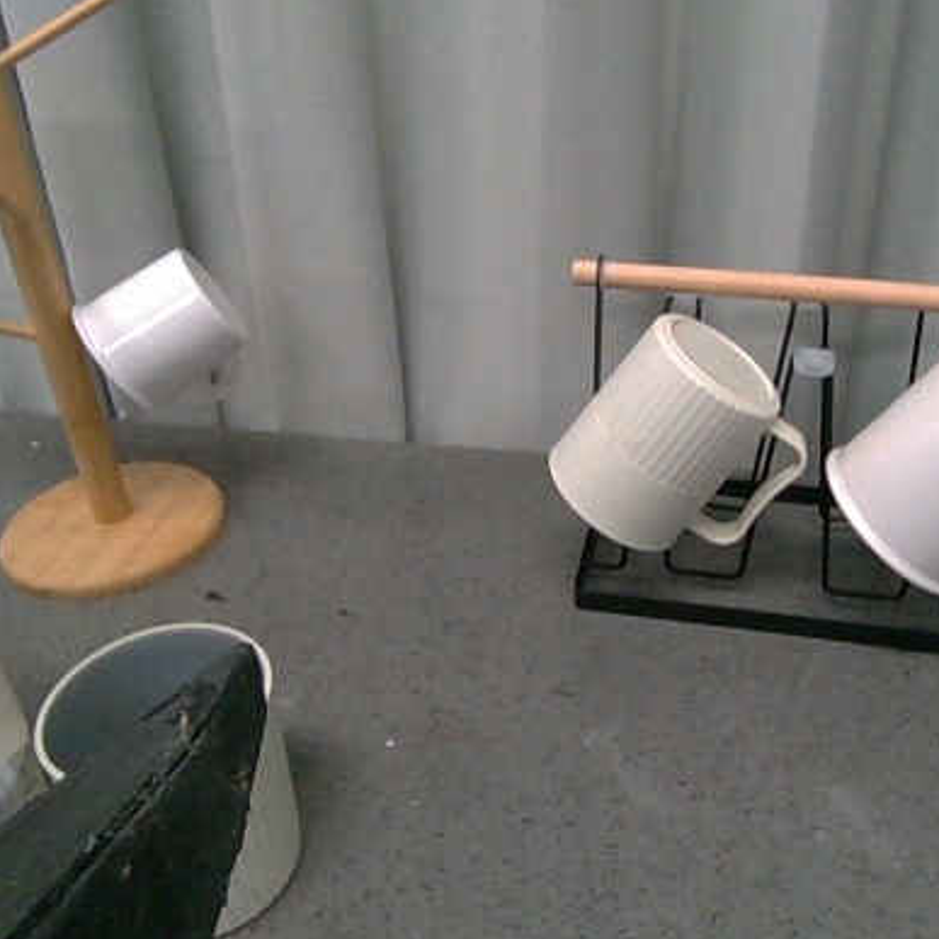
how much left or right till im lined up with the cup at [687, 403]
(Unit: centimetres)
4.9 cm to the right or so.
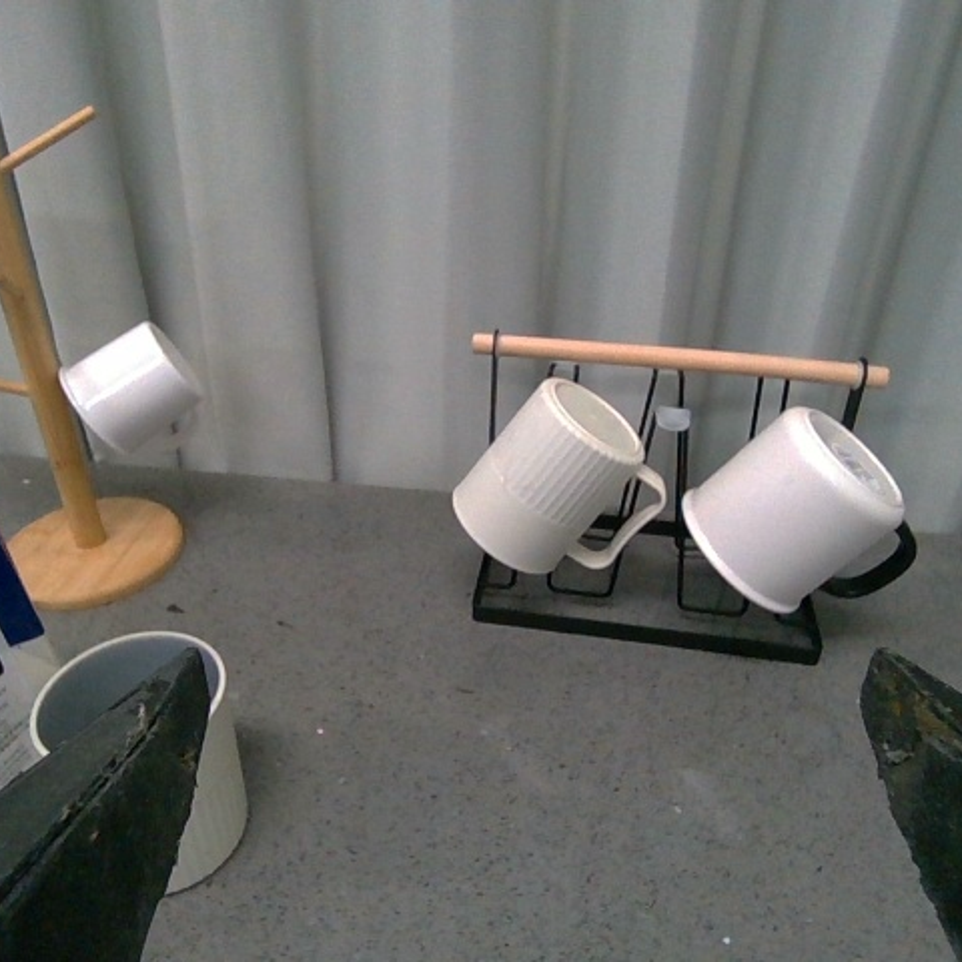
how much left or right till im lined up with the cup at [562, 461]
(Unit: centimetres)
5.1 cm to the right or so.
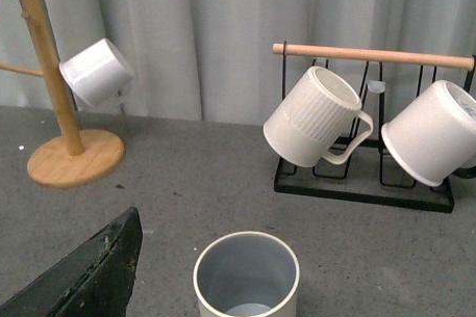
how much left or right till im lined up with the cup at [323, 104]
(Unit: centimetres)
4.9 cm to the right or so.
